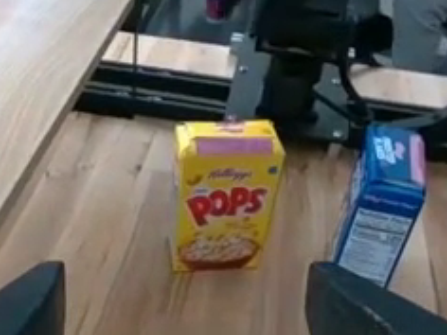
What's the depth of the spot at pixel (300, 135) in this frame? 65.0 cm
What's the depth of the spot at pixel (49, 36) in this frame? 49.0 cm
What's the depth of the spot at pixel (165, 324) in this frame? 46.1 cm
What's the depth of the spot at pixel (215, 237) in this frame? 48.6 cm
What's the depth of the spot at pixel (193, 167) in this frame? 43.8 cm
What's the depth of the spot at pixel (273, 318) in this frame? 48.0 cm
Please give distance of the spot at pixel (215, 237) from the spot at pixel (49, 36). 21.1 cm
